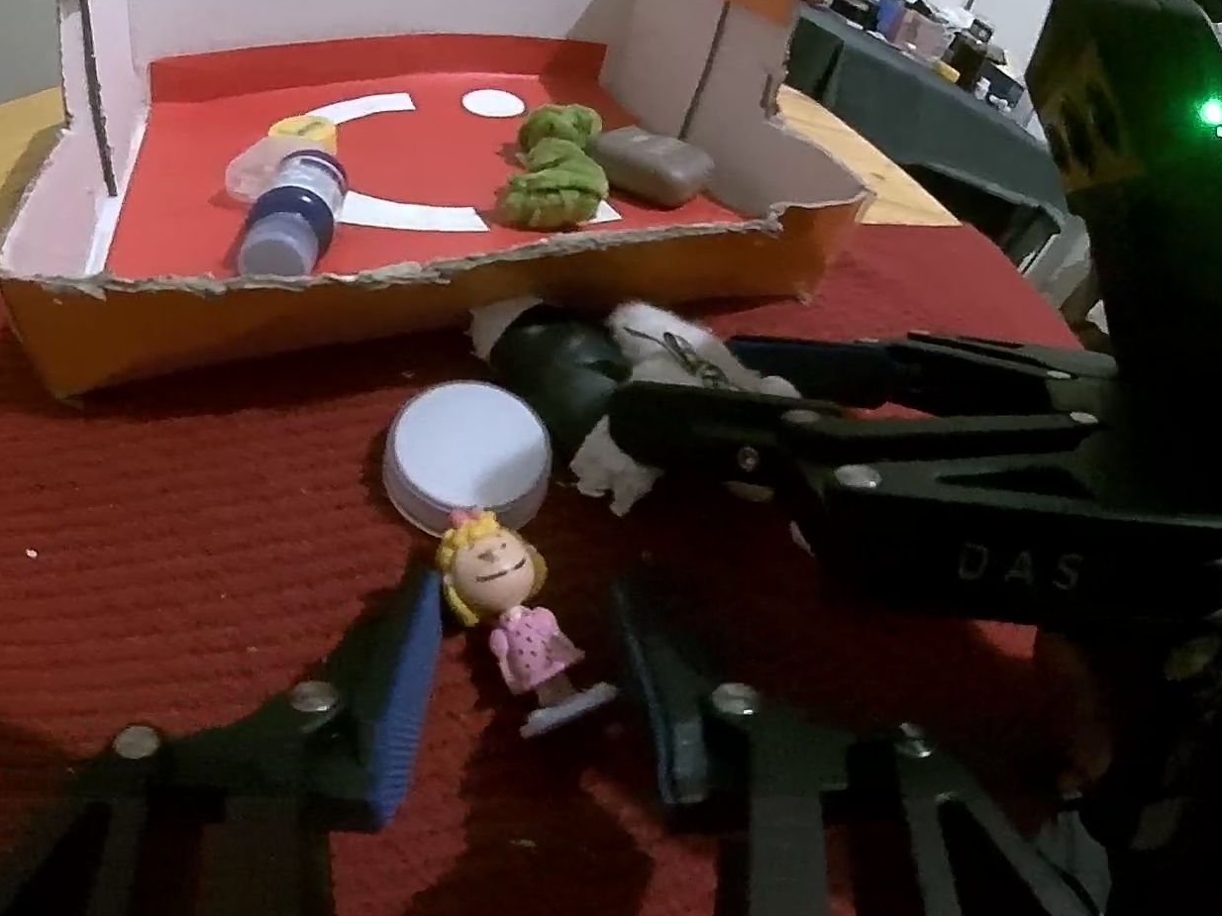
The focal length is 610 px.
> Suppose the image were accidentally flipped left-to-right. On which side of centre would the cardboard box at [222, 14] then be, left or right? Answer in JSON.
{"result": "right"}
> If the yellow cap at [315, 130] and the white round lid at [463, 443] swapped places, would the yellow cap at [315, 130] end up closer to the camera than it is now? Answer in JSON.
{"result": "yes"}
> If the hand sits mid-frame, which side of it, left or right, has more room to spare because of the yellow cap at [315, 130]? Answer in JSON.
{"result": "right"}
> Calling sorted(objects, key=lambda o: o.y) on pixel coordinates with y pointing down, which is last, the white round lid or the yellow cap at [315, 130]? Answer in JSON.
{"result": "the white round lid"}
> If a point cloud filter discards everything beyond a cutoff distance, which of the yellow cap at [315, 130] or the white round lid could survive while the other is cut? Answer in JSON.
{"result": "the white round lid"}
